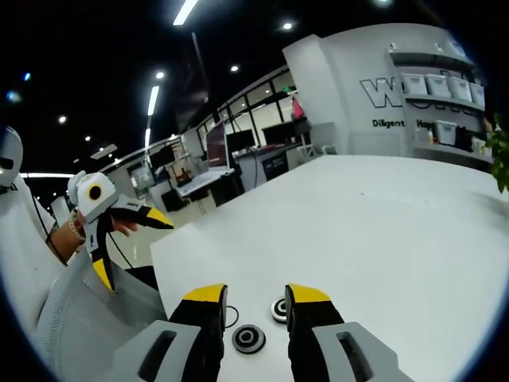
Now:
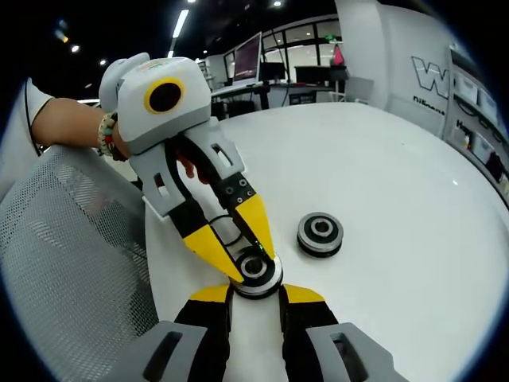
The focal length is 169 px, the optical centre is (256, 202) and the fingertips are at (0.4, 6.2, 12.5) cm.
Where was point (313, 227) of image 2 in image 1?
[279, 308]
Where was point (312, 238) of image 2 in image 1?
[280, 314]
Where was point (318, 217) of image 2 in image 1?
[284, 299]
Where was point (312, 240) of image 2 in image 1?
[281, 316]
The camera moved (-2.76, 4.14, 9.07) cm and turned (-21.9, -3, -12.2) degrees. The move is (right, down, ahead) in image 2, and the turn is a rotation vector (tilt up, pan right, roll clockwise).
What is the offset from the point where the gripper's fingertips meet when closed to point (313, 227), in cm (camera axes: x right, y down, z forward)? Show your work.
In image 1: (279, 308)
Lens distortion: too large to triangulate
Estimated depth ≈ 13.6 cm
Right of the camera ≈ 4.8 cm
Down from the camera ≈ 2.1 cm
From the fingertips = (right, down, depth) - fingertips = (4.8, 2.1, 13.6) - (0.4, 6.2, 12.5) = (4.4, -4.1, 1.1) cm
Would closing now pinch that exact spot? no
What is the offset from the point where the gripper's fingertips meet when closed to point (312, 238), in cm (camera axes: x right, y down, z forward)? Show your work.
In image 1: (280, 314)
Lens distortion: large, but it mostly cancels out here
Corrected for the turn = (280, 314) rotated by (21.9, 3, 12.2) degrees = (270, 240)
Parallax in x = 270 - 312 = -42 px
Pixels from centre = 270 - 256 = 14 px
Depth = (focal length × move right - pixels from centre × move ahead) / parallax = (169 × (-2.76) - 14 × 9.07) / (-42) = (-466.44 - 126.98) / (-42) = -593.42 / (-42) = 14.1 cm
Right of the camera ≈ 4.9 cm
Down from the camera ≈ 3.2 cm
From the fingertips = (right, down, depth) - fingertips = (4.9, 3.2, 14.1) - (0.4, 6.2, 12.5) = (4.5, -3.0, 1.6) cm
Would closing now pinch that exact spot? no
